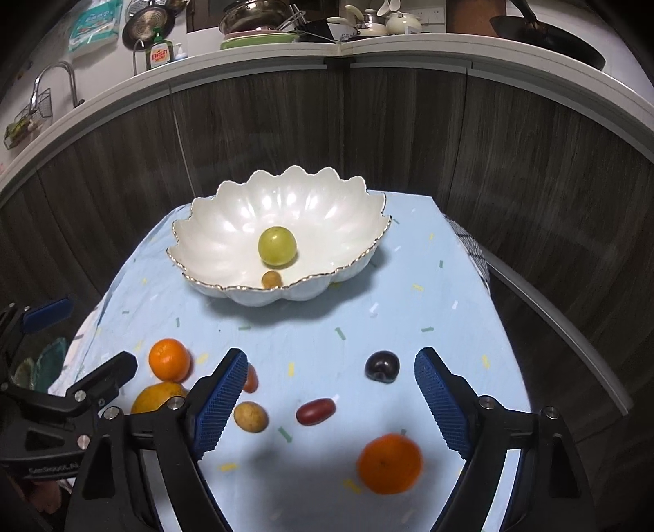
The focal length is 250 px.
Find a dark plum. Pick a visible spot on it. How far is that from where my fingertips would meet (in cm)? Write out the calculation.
Where the fingertips would meet: at (332, 352), depth ≈ 12.9 cm
Dark plum: at (381, 366), depth ≈ 19.7 cm
Ahead = object depth - fingertip depth = 19.7 - 12.9 = 6.8 cm
Right of the fingertips ≈ 4.1 cm
Down from the fingertips ≈ 3.3 cm
Total distance = sqrt(ahead^2 + right^2 + down^2) = sqrt(6.8^2 + 4.1^2 + 3.3^2) = 8.6 cm
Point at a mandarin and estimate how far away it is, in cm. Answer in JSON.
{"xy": [389, 463], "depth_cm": 12.9}
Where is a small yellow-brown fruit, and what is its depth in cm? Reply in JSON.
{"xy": [250, 415], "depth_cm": 16.9}
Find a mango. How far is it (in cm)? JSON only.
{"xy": [157, 397], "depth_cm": 15.9}
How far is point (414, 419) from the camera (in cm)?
17.8
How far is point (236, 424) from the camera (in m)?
0.18
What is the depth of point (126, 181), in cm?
40.6
